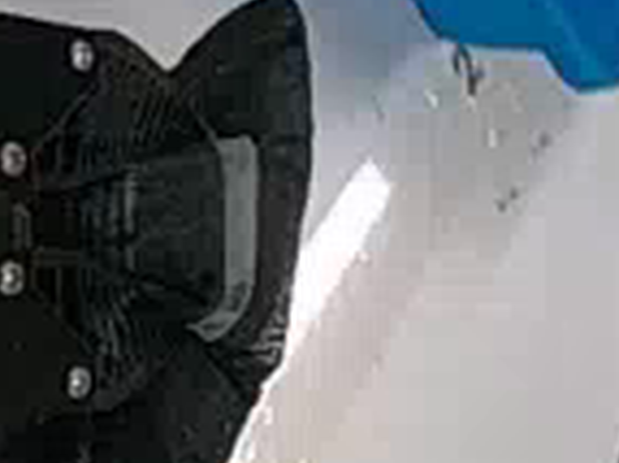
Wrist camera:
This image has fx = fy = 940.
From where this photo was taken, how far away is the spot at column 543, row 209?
Roughly 40.1 cm

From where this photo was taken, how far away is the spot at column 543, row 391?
Roughly 39.9 cm

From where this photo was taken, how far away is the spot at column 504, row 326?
Roughly 38.2 cm

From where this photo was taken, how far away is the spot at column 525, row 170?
Roughly 39.3 cm

